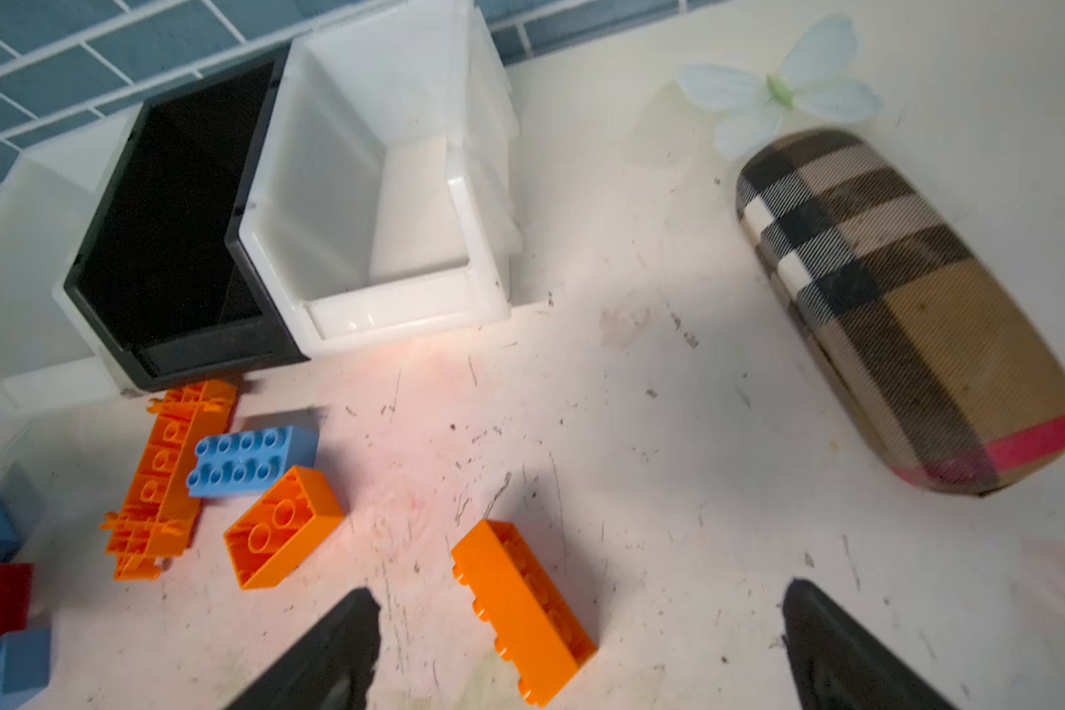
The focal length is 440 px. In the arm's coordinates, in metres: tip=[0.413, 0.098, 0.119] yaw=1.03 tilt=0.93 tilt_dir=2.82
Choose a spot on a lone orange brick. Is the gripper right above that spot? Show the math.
Lone orange brick: pixel (525, 610)
Where the gripper would land: (642, 588)
Error right in the picture ≈ -0.041 m
Error up in the picture ≈ -0.007 m
Picture right, in the arm's axes = (cos(yaw), sin(yaw)) = (cos(1.03), sin(1.03)) = (0.515, 0.857)
Picture up, in the arm's axes = (-sin(yaw), cos(yaw)) = (-0.857, 0.515)
Move = error right × picture right + error up × picture up = -0.041 × (0.515, 0.857) + (-0.007) × (-0.857, 0.515) = (-0.015, -0.039) m
New position = tip + move = (0.413, 0.098) + (-0.015, -0.039) = (0.398, 0.059) m
Length of the move = √((-0.015)² + (-0.039)²) = 0.042 m
Lined up (within 0.02 m)? 0.042 ≥ 0.02, so no
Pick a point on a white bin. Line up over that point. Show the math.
White bin: pixel (380, 220)
Where the gripper would land: (642, 588)
Error right in the picture ≈ -0.169 m
Error up in the picture ≈ 0.213 m
Picture right, in the arm's axes = (cos(yaw), sin(yaw)) = (cos(1.03), sin(1.03)) = (0.515, 0.857)
Picture up, in the arm's axes = (-sin(yaw), cos(yaw)) = (-0.857, 0.515)
Move = error right × picture right + error up × picture up = -0.169 × (0.515, 0.857) + 0.213 × (-0.857, 0.515) = (-0.270, -0.035) m
New position = tip + move = (0.413, 0.098) + (-0.270, -0.035) = (0.143, 0.063) m
Length of the move = √((-0.270)² + (-0.035)²) = 0.272 m
Lined up already (within 0.02 m)? 0.272 ≥ 0.02, so no
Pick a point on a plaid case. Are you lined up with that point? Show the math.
Plaid case: pixel (907, 305)
Where the gripper would land: (642, 588)
Error right in the picture ≈ 0.113 m
Error up in the picture ≈ 0.094 m
Picture right, in the arm's axes = (cos(yaw), sin(yaw)) = (cos(1.03), sin(1.03)) = (0.515, 0.857)
Picture up, in the arm's axes = (-sin(yaw), cos(yaw)) = (-0.857, 0.515)
Move = error right × picture right + error up × picture up = 0.113 × (0.515, 0.857) + 0.094 × (-0.857, 0.515) = (-0.022, 0.145) m
New position = tip + move = (0.413, 0.098) + (-0.022, 0.145) = (0.391, 0.243) m
Length of the move = √((-0.022)² + 0.145²) = 0.147 m
Lined up (within 0.02 m)? 0.147 ≥ 0.02, so no
